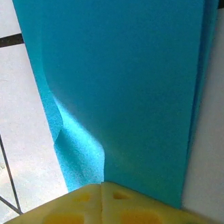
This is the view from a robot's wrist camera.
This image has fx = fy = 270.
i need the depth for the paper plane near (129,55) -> 6.8 cm
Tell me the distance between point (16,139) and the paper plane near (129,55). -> 9.1 cm
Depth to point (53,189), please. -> 12.5 cm
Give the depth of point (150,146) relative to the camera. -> 7.4 cm
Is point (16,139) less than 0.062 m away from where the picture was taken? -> no
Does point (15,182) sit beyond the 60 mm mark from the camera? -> yes
